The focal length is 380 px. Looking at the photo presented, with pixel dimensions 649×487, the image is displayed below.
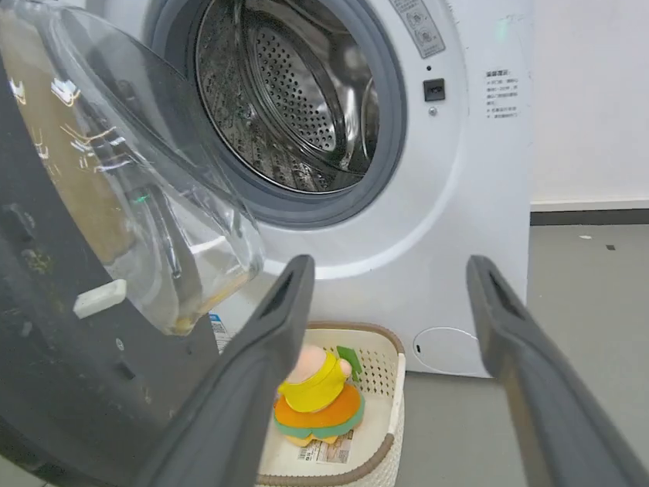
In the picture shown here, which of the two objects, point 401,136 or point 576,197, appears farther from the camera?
point 576,197

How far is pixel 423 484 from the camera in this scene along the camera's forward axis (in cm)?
50.5

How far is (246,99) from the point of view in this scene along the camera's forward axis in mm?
853

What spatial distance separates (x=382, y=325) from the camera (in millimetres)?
586

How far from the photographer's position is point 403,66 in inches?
15.31

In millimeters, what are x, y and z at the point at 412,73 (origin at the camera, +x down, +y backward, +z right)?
(-178, -388, 93)

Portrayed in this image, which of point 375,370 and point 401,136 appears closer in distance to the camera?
point 401,136

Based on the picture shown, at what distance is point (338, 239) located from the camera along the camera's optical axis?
547 mm

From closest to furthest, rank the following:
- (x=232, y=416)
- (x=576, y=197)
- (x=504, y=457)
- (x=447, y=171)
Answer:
(x=232, y=416)
(x=447, y=171)
(x=504, y=457)
(x=576, y=197)

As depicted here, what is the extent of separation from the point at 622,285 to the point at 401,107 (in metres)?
0.63

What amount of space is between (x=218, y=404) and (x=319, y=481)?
1.382 ft

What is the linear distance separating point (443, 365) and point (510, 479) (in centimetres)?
18.0

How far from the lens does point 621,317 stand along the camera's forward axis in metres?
0.62

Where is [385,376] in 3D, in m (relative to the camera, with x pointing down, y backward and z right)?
(0.209, -0.584, 0.096)

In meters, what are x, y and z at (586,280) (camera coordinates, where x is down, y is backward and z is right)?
(0.078, -0.724, 0.552)

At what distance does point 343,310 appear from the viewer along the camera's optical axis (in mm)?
599

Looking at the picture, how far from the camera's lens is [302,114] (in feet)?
2.87

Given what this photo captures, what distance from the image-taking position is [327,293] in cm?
58.8

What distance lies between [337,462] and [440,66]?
0.55m

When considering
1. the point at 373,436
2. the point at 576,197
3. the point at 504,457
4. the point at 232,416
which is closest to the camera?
the point at 232,416

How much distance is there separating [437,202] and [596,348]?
0.43m

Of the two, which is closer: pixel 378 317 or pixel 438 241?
pixel 438 241

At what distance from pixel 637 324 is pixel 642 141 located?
0.41 meters
